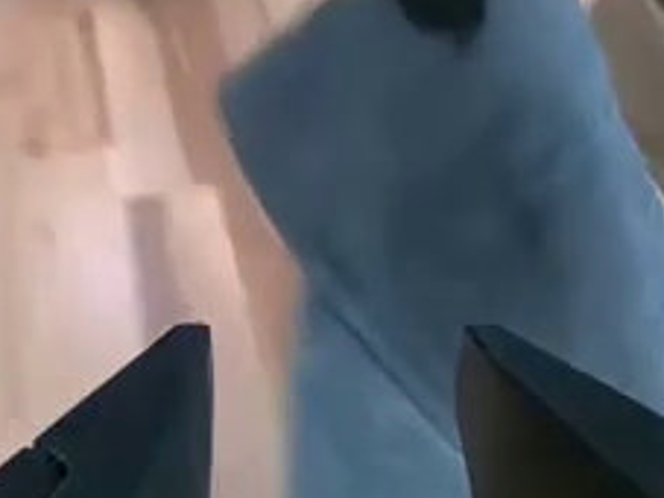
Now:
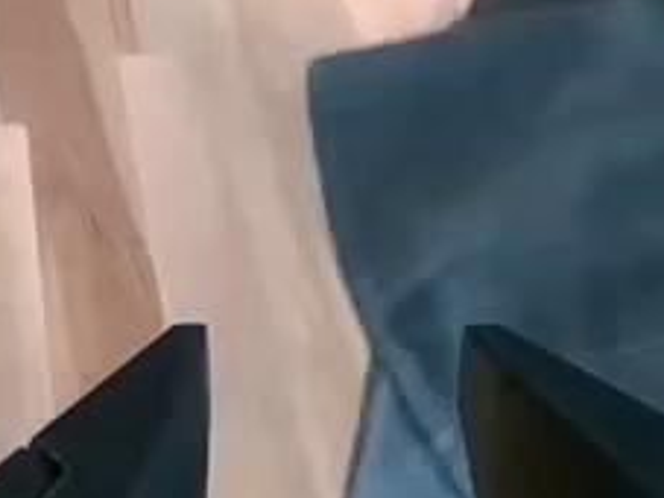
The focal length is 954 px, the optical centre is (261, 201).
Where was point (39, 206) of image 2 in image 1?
[236, 251]
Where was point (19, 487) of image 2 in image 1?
on the gripper
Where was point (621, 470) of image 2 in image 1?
on the gripper
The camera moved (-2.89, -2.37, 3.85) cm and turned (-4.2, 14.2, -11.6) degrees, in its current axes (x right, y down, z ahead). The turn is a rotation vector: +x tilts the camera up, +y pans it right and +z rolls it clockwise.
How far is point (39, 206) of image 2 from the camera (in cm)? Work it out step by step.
Same point in image 1: (236, 251)
Lens distortion: small
Without the rotation = (236, 251) rotated by (4.2, -14.2, 11.6) degrees = (-8, 151)
Disparity in y = 151 - 206 = -55 px
Pixels from centre = 151 - 201 = -50 px
Depth = (focal length * move down - pixels from centre * move ahead) / disparity = (954 * (-2.37) - (-50) * 3.85) / (-55) = (-2260.98 - (-192.5)) / (-55) = -2068.48 / (-55) = 37.6 cm
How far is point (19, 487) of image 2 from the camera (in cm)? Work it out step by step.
Same point in image 1: it moves with the camera, so can't triangulate
Estimated depth ~ 6.7 cm
